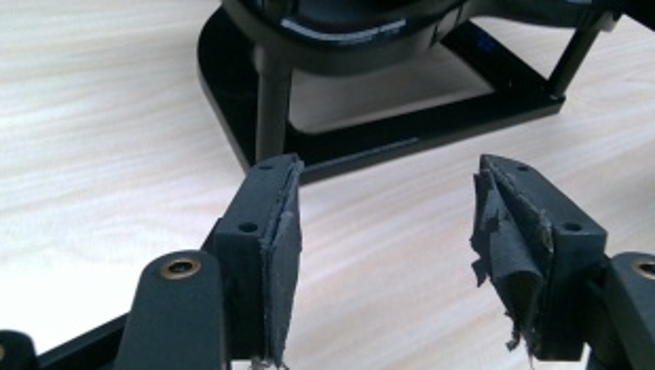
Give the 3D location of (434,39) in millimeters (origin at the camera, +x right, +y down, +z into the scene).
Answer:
(56, -76, 235)

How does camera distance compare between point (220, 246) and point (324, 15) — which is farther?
point (324, 15)

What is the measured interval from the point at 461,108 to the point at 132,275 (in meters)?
0.24

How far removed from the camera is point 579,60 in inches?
13.36

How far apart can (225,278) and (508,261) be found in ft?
0.16

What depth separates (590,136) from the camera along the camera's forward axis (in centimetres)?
35.8

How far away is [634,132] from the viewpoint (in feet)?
1.22

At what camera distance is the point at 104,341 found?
0.07 meters

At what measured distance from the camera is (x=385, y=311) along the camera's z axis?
0.23 m

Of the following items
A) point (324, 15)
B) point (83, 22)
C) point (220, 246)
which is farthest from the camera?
point (83, 22)

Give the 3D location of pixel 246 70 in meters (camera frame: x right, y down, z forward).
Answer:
(-0.058, -0.082, 0.330)

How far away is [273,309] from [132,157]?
231 mm

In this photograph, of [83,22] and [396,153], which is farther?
[83,22]

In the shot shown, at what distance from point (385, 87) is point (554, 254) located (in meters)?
0.30

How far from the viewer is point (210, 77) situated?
32.0 centimetres

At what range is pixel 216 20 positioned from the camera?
0.37 metres

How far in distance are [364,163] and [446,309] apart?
0.10 metres

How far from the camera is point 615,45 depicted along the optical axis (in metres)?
0.48

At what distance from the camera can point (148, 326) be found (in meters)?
0.06

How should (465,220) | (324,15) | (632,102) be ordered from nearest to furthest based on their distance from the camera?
(324,15)
(465,220)
(632,102)

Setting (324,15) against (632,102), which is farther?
(632,102)

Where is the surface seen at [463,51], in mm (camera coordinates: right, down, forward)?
(124, -121, 406)

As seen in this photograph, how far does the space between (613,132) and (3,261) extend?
424 mm
